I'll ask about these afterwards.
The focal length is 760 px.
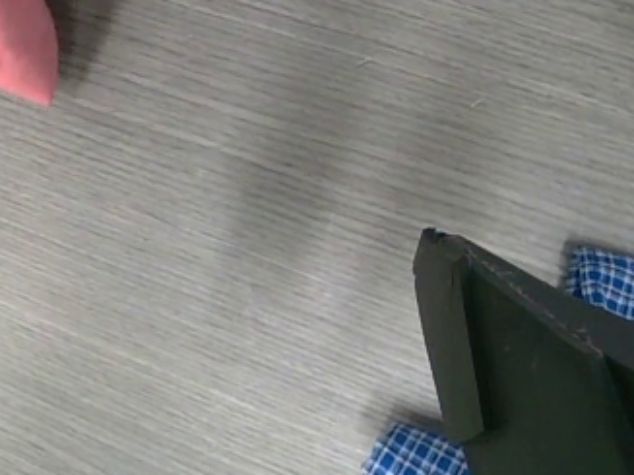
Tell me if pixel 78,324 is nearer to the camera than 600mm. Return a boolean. True
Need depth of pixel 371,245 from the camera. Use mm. 264
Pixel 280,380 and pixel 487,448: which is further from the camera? pixel 280,380
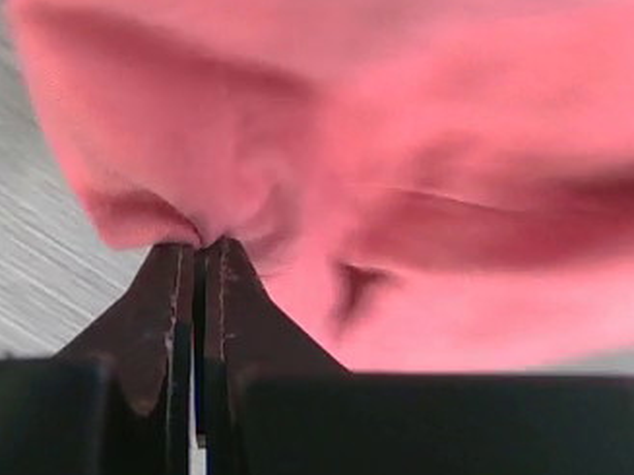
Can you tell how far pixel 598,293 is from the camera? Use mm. 199
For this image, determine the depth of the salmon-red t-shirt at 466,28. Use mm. 156
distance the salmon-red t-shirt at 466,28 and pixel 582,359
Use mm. 159
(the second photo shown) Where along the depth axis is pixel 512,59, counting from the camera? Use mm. 163
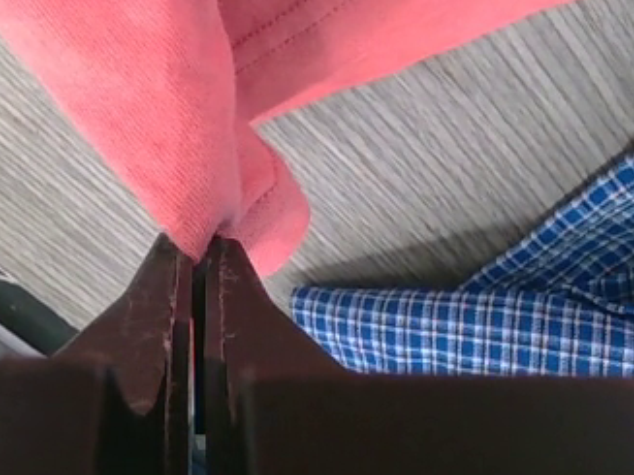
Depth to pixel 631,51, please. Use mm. 186
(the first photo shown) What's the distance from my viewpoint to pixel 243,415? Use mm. 279
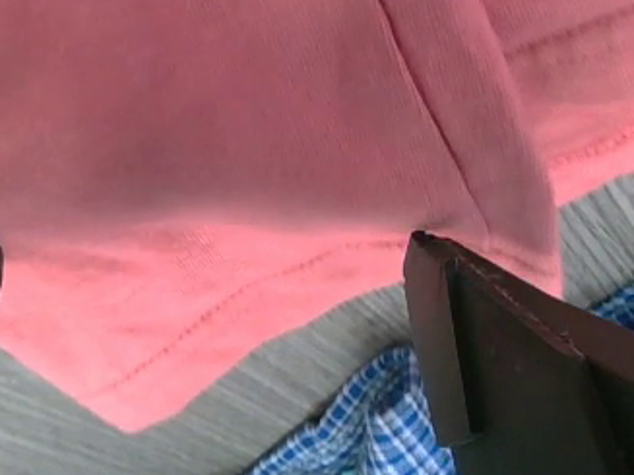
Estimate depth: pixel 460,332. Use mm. 130
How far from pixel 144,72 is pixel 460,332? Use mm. 67
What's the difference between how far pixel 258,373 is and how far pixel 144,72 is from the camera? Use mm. 94
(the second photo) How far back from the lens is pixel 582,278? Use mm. 193
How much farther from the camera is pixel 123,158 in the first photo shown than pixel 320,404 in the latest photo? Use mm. 36
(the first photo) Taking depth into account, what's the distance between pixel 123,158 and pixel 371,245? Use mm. 94
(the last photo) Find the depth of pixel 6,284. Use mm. 151
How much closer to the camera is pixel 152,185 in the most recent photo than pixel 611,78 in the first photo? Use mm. 113
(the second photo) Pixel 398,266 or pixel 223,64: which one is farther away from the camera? pixel 398,266
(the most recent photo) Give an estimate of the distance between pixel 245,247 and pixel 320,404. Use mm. 93
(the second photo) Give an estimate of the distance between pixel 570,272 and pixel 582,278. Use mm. 3
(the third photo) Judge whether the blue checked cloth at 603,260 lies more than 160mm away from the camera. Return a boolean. True
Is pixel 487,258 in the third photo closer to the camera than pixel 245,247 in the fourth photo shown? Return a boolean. False
